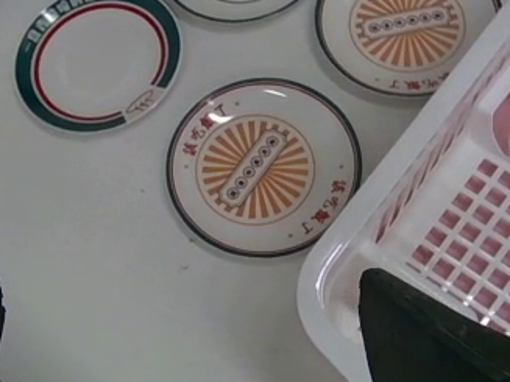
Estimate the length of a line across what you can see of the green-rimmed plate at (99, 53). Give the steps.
True size ≈ 17.5 cm
Opposite edges: (17, 58), (180, 58)
Apparent size = 180 − 17 = 163 px
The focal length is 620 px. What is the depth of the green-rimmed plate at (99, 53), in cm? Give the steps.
Depth = focal length × true size / apparent size = 620 × 17.5 / 163 = 66.6 cm
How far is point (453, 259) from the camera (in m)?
0.52
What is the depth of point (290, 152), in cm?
58.2
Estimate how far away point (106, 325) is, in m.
0.55
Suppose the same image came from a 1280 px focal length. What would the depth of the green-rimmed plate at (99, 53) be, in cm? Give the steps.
Depth = focal length × true size / apparent size = 1280 × 17.5 / 163 = 137.4 cm
